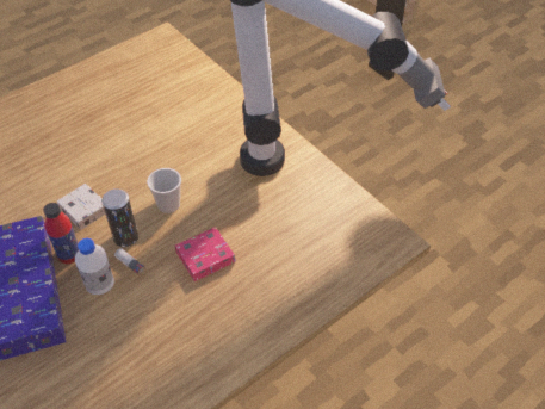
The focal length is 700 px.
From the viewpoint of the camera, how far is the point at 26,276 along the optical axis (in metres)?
1.358

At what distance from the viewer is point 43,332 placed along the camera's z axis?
1279 millimetres

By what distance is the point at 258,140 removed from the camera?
1.514 m

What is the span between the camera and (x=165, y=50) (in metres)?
1.889

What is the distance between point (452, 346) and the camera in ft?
7.545

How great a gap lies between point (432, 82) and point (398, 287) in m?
1.138

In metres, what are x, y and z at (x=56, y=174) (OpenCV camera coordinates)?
(-0.492, -0.068, 1.602)

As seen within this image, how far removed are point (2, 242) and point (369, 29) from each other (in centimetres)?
83.9

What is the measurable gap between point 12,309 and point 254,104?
0.621 metres

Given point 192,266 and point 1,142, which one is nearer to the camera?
point 192,266

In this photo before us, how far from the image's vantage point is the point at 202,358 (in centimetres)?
130.4

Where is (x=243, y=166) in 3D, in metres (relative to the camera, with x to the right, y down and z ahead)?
(-0.065, -0.087, 1.596)

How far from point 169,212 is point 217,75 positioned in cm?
46.6

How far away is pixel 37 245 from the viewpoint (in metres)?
1.406

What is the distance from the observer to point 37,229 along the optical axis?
143.1 cm
